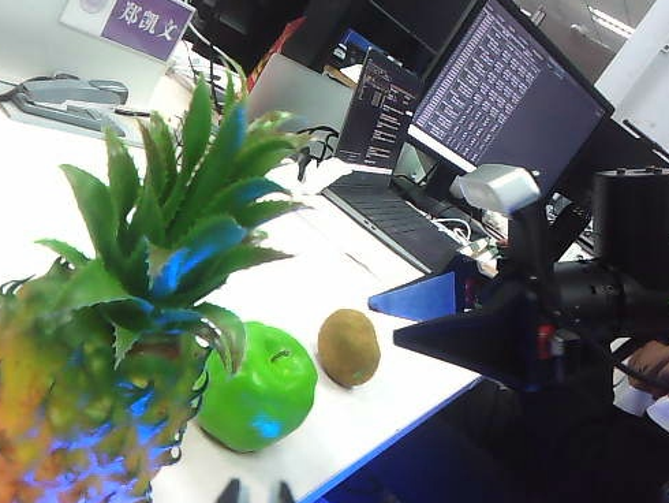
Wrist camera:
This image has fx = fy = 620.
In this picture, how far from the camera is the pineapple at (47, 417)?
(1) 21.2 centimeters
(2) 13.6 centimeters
1
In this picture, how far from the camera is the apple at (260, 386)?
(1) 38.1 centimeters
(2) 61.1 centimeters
1
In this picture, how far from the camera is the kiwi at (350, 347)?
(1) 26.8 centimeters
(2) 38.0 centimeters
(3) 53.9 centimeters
3
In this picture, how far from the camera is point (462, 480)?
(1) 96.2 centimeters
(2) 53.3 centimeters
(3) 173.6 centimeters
1
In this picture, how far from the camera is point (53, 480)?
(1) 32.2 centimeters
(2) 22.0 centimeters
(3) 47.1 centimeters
2
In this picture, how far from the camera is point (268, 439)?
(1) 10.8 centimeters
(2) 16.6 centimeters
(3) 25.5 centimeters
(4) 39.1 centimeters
4
